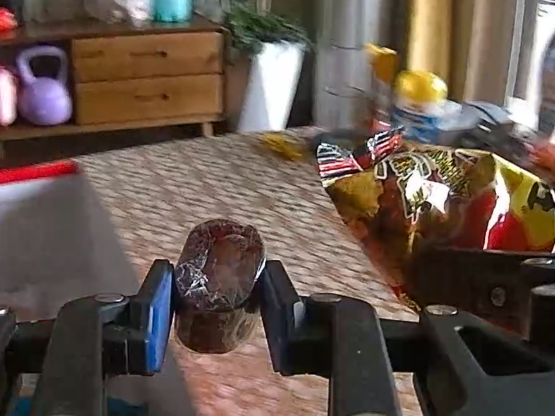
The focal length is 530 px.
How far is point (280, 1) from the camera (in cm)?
188.6
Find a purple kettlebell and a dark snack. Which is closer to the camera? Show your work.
Purple kettlebell: at (44, 101), depth ≈ 164.0 cm
Dark snack: at (220, 264), depth ≈ 12.8 cm
Comparison: 12.8 < 164.0
Answer: dark snack
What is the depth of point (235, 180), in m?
0.60
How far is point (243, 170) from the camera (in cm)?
62.6
